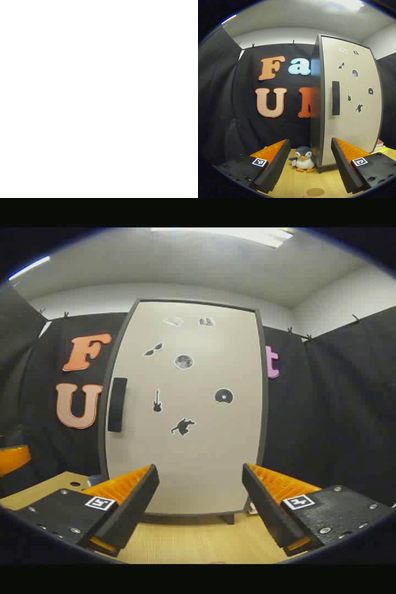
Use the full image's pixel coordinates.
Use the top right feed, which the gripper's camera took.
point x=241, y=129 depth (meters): 0.748
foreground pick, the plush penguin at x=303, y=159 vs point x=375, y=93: point x=375, y=93
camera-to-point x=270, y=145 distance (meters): 0.818
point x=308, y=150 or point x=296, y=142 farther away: point x=296, y=142
